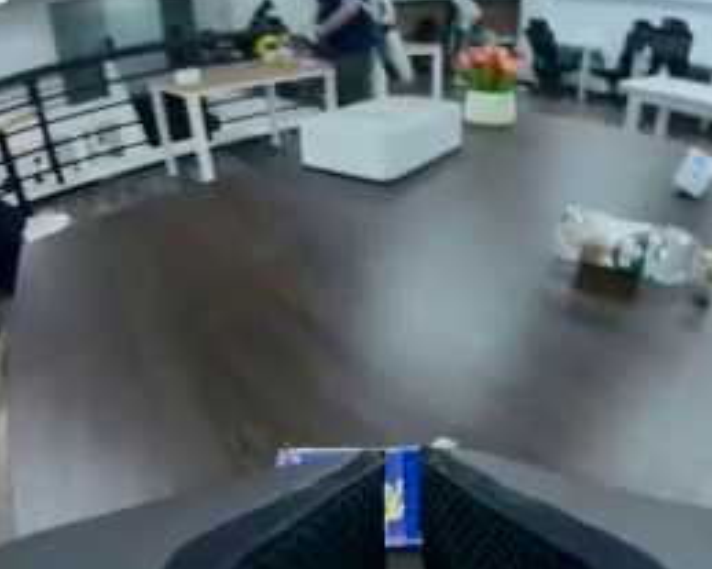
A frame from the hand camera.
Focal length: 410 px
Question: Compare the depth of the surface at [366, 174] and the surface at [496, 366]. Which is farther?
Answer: the surface at [366, 174]

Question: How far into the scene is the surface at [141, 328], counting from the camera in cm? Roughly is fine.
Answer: 39cm

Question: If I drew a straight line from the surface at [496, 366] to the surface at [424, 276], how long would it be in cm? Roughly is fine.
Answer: 14cm

